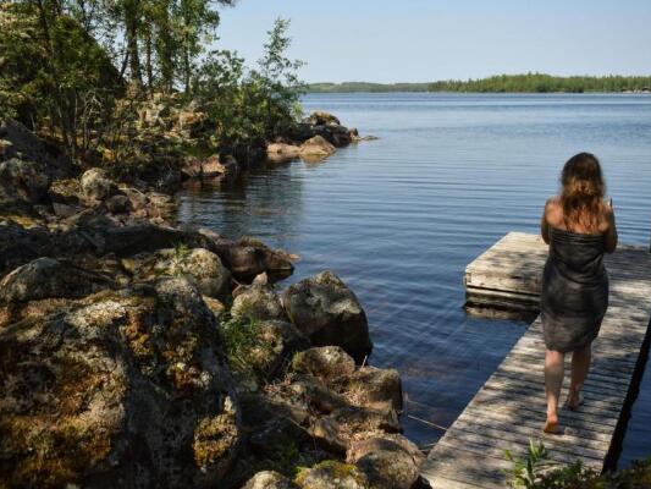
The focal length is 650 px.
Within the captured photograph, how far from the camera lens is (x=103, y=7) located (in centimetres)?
2856

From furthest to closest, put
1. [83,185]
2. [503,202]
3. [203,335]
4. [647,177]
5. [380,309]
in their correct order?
[647,177], [503,202], [83,185], [380,309], [203,335]

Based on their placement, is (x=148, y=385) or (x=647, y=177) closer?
(x=148, y=385)

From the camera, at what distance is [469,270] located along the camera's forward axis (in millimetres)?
17518

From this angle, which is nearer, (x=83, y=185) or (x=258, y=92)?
(x=83, y=185)

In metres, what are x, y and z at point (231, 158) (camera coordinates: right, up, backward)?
(-6.64, 6.07, -45.73)

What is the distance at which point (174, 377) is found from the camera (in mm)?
6093

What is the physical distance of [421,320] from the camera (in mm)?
16170

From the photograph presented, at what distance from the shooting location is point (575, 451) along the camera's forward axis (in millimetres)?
8083

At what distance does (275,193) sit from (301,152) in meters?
23.8

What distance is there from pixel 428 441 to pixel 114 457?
6.40 m

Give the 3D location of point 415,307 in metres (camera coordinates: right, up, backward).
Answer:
(2.37, -1.65, -17.14)

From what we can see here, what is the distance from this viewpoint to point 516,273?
17122 millimetres

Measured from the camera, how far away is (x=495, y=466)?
7855mm

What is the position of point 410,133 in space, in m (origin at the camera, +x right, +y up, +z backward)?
(10.32, 13.36, -78.89)

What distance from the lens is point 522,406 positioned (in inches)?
369

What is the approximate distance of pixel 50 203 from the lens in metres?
22.9

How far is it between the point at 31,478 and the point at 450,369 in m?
9.76

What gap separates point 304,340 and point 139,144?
2811 centimetres

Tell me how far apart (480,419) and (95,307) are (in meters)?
5.63

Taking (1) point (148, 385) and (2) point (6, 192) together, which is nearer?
(1) point (148, 385)

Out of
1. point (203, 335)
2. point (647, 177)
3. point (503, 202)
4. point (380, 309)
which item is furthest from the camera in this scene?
point (647, 177)

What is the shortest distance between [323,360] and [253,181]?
31.3 m
